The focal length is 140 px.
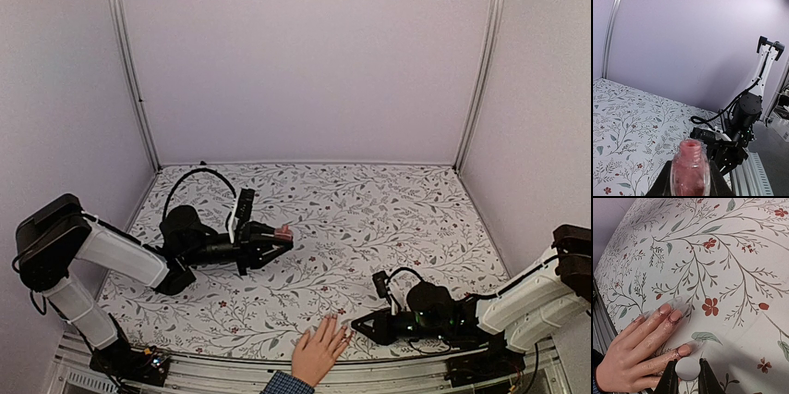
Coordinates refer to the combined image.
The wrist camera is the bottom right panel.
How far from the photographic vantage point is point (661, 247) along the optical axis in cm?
21.0

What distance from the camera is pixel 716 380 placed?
65mm

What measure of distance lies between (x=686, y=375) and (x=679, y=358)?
0.156ft

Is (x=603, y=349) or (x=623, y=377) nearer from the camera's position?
(x=623, y=377)

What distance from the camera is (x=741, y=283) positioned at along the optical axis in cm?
11.5

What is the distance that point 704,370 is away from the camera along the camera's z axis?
0.245 feet

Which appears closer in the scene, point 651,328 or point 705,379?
point 705,379

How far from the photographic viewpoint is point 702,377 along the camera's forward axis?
0.227 feet

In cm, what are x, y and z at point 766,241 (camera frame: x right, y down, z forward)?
(7.0, -5.0, 10.9)

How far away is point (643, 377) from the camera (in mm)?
132

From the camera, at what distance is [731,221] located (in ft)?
0.461

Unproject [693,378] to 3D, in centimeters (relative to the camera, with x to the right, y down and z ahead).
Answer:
(0.2, 4.8, 7.1)

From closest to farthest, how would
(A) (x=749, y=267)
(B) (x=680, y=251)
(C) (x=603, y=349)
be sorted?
(A) (x=749, y=267) → (B) (x=680, y=251) → (C) (x=603, y=349)

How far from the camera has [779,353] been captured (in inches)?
3.14

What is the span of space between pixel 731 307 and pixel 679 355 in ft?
0.203

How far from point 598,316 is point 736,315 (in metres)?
0.362

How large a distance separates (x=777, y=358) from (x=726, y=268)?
91 millimetres
